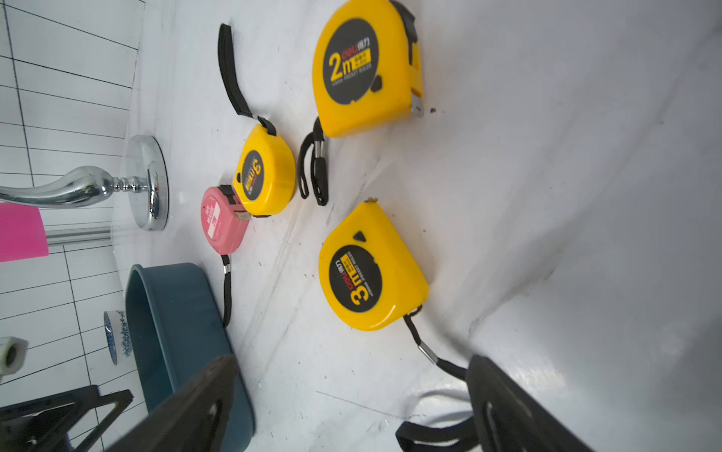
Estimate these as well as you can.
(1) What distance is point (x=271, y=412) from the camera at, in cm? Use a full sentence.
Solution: Measured from the camera, point (x=271, y=412) is 26.0 cm away.
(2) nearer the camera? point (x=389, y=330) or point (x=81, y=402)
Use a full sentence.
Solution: Between point (x=389, y=330) and point (x=81, y=402), the one that comes first in depth is point (x=389, y=330).
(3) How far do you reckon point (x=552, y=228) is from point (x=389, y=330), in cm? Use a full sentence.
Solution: The straight-line distance between point (x=552, y=228) and point (x=389, y=330) is 10.1 cm.
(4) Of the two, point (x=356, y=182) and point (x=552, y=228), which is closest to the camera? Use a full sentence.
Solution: Comparing point (x=356, y=182) with point (x=552, y=228), the nearer to the camera is point (x=552, y=228).
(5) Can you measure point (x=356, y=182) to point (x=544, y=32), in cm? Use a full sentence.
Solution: Point (x=356, y=182) and point (x=544, y=32) sit about 10.7 cm from each other.
